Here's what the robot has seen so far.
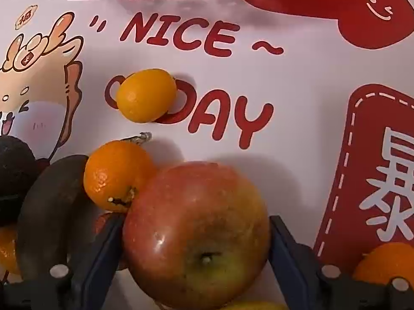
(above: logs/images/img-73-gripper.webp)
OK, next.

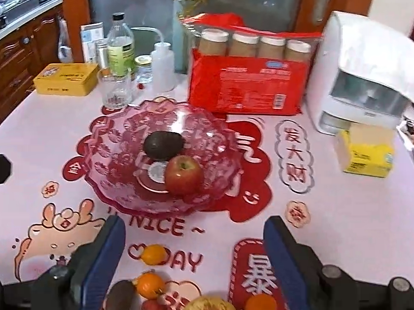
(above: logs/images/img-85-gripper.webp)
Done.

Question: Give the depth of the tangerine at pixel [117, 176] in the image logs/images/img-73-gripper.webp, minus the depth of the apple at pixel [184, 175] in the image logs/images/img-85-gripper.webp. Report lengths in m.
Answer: -0.288m

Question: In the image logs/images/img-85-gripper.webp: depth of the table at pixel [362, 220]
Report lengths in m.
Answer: 0.424m

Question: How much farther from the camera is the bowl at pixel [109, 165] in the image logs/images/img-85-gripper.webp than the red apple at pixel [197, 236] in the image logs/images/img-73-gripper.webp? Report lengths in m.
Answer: 0.362m

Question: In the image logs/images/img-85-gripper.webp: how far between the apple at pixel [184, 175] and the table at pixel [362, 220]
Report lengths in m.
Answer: 0.368m

